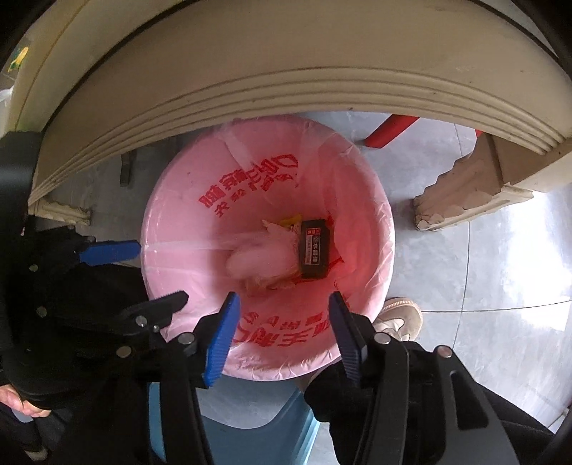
please estimate depth for pixel (395,112)
(in inches) Reply in plain English.
Answer: The camera is 3.4 inches from pixel (395,112).
If I'm looking through this camera, how far away is pixel (295,342)? (in inches) Reply in plain English.
Answer: The camera is 8.3 inches from pixel (295,342).
Hey, which is nearer the camera, pixel (127,225) or pixel (291,235)? Reply in plain English.
Answer: Pixel (291,235) is closest.
Distance of pixel (299,218) from the lens? (in inches) Reply in plain English.
Answer: About 16.0 inches.
